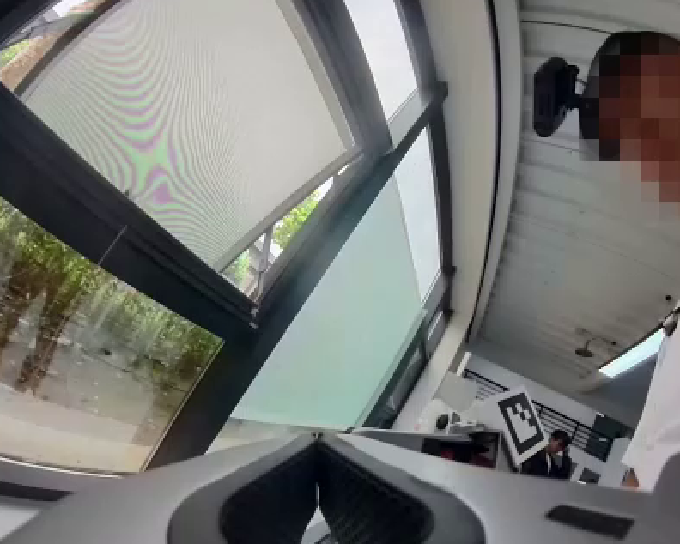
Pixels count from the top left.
> Which is closer: the roller blind at (182,100), the point at (479,110)?
The roller blind at (182,100).
> Which is closer: the point at (297,265), the point at (206,284)?
The point at (206,284).
> Which is closer: the point at (445,371), the point at (517,366)?
The point at (445,371).
> Would you say the point at (380,306) sits under 2.2 feet away from the camera?
No.
> Tell me how far into the scene the point at (418,148) sits, measured from the camera. [feet] No need to be exact.
5 feet.
> Distance from the roller blind at (182,100) to the point at (479,110) in feet? No need to be exact.
5 feet.
